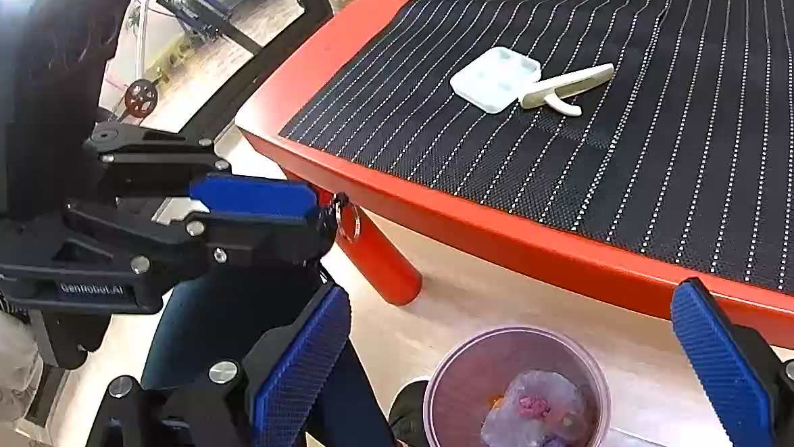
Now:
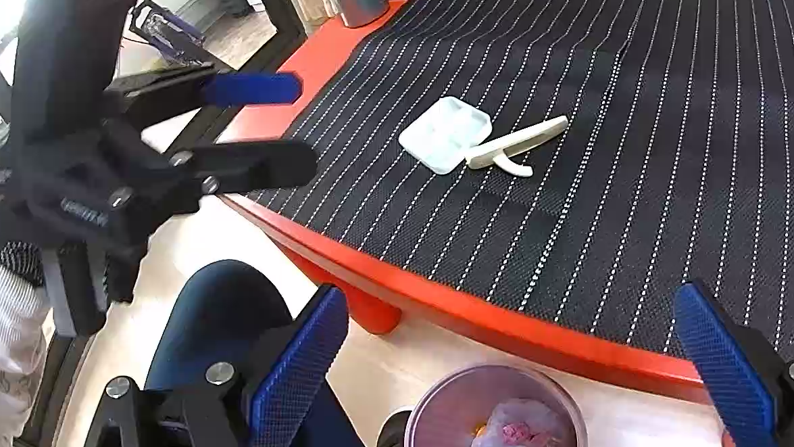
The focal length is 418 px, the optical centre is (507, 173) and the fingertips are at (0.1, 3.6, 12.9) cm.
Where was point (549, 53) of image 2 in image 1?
[592, 15]
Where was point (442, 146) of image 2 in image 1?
[492, 89]
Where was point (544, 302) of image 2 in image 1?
[596, 224]
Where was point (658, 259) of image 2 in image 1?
[701, 194]
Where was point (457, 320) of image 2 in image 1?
[507, 244]
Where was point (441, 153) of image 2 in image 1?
[491, 96]
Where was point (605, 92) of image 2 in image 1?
[647, 49]
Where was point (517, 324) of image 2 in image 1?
[570, 243]
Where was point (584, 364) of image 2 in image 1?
[635, 285]
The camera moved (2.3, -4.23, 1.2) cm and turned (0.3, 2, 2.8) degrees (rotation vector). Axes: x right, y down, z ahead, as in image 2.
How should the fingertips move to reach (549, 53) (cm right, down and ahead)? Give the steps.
Same point in image 1: (592, 15)
Lens distortion: too large to triangulate
Depth by eye: about 35.3 cm
Right of the camera: about 3.6 cm
Down from the camera: about -10.4 cm
Offset = (right, down, depth) - fingertips = (3.6, -10.4, 35.3) - (0.1, 3.6, 12.9) = (3.5, -14.0, 22.4) cm
Would the fingertips close on that exact spot? no
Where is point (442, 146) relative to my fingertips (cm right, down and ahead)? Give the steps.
Same point in image 1: (492, 89)
Lens distortion: small
Corrected for the turn = (492, 89) rotated by (-0.3, -2, -2.8) degrees = (473, 92)
Parallax in y = 92 - 146 = -54 px
Pixels from centre = 92 - 173 = -81 px
Depth = (focal length * move down - pixels from centre * move ahead) / parallax = (418 * (-4.23) - (-81) * 1.2) / (-54) = (-1768.14 - (-97.2)) / (-54) = -1670.94 / (-54) = 30.9 cm
Right of the camera = (x - centre x) * depth / focal length = (442 - 507) * 30.9 / 418 = -4.8 cm
Down from the camera = (y - centre y) * depth / focal length = (146 - 173) * 30.9 / 418 = -2.0 cm
Offset = (right, down, depth) - fingertips = (-4.8, -2.0, 30.9) - (0.1, 3.6, 12.9) = (-4.9, -5.6, 18.0) cm
Would the fingertips close on that exact spot? no
